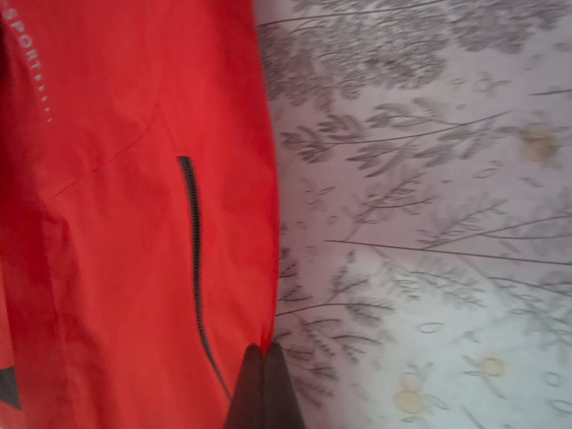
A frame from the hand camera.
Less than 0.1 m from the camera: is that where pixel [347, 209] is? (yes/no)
no

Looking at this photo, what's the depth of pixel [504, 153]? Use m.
0.138 m

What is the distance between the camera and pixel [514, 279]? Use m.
0.138 m

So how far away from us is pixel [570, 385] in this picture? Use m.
0.134 m

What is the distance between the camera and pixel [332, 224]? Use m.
0.160 m

